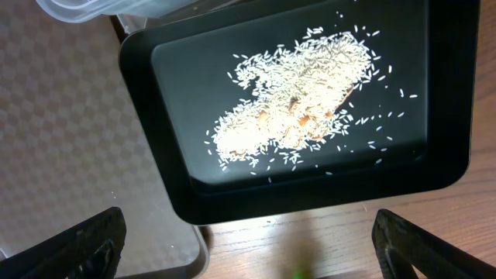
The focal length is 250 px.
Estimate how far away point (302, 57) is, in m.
0.23
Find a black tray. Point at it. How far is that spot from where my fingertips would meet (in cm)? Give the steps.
Where the fingertips would meet: pixel (245, 230), depth ≈ 9.5 cm
Black tray: pixel (176, 59), depth ≈ 23.6 cm
Forward = object depth − fingertip depth = 23.6 − 9.5 = 14.1 cm
Right of the fingertips ≈ -6.5 cm
Down from the fingertips ≈ -11.0 cm
Straight-line distance = √(forward² + right² + down²) = √(14.1² + (-6.5)² + (-11.0)²) = 19.0 cm
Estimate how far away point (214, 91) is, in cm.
24.5
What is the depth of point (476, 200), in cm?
26.8
